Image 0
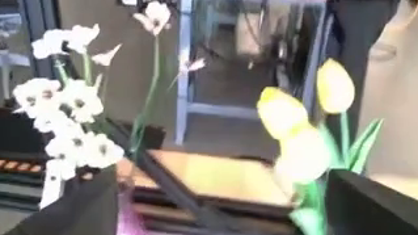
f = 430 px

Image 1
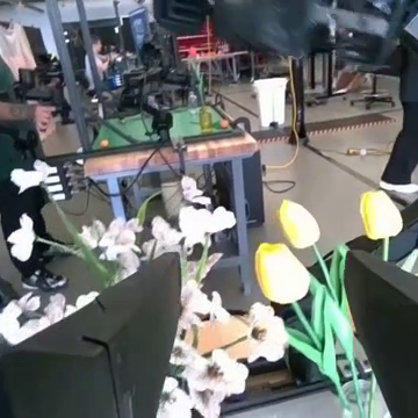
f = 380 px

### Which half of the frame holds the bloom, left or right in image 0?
right

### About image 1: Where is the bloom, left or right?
right

